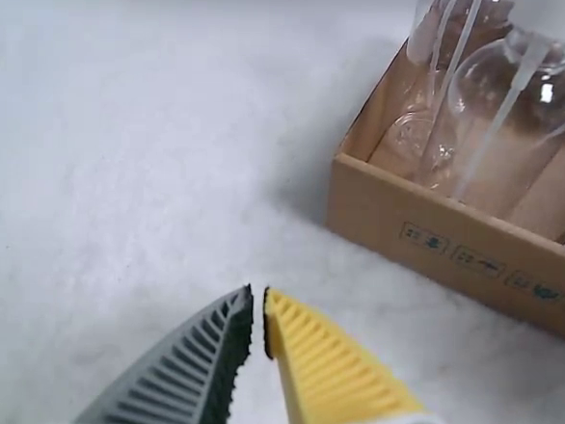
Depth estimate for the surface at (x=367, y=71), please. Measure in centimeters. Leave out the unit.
34.0
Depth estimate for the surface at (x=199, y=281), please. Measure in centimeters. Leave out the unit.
25.0
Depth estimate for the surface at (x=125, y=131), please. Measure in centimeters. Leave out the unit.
31.6
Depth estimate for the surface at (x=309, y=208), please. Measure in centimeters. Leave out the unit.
27.4
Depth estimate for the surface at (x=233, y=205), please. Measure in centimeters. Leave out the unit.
27.7
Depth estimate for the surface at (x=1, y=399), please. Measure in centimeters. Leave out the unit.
21.4
